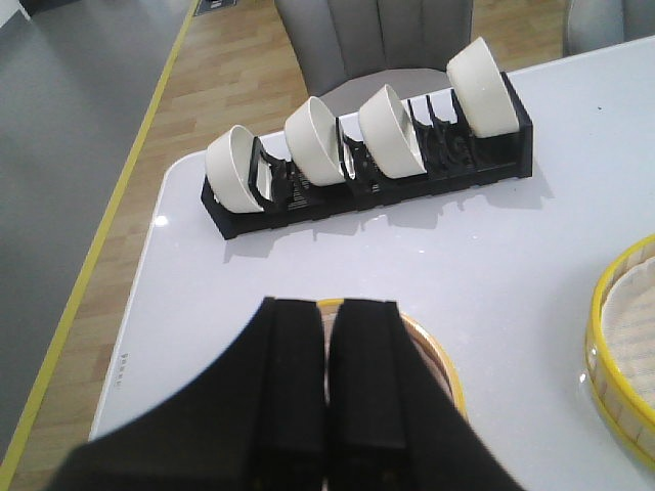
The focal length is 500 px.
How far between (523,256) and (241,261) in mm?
337

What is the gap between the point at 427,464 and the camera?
0.220ft

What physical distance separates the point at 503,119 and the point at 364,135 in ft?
0.514

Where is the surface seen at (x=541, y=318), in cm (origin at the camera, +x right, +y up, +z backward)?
(20.5, -9.2, -48.4)

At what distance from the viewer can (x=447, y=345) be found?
49.1 cm

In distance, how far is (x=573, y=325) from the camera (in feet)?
1.544

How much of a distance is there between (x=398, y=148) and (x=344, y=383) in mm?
512

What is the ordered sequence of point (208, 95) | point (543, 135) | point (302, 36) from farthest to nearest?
point (208, 95), point (302, 36), point (543, 135)

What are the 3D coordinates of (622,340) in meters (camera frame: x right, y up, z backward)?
(0.243, -0.097, -0.417)

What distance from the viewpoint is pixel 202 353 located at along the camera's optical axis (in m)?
0.559

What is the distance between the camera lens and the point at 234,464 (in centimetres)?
6.2

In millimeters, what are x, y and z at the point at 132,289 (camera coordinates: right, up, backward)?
(-254, -87, -655)

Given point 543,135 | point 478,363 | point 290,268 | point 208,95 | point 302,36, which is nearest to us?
point 478,363

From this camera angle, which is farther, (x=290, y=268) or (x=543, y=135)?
(x=543, y=135)

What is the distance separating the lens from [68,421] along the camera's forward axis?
159.0 centimetres

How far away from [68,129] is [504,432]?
3.131 m

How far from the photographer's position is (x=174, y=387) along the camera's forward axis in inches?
21.14

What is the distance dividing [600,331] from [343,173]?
332 millimetres

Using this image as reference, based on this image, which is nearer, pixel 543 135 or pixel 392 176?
pixel 392 176

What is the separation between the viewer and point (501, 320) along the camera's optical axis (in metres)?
0.494

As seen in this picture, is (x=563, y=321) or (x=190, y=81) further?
(x=190, y=81)

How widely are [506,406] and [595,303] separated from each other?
0.380ft

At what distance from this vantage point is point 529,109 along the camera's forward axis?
0.698m
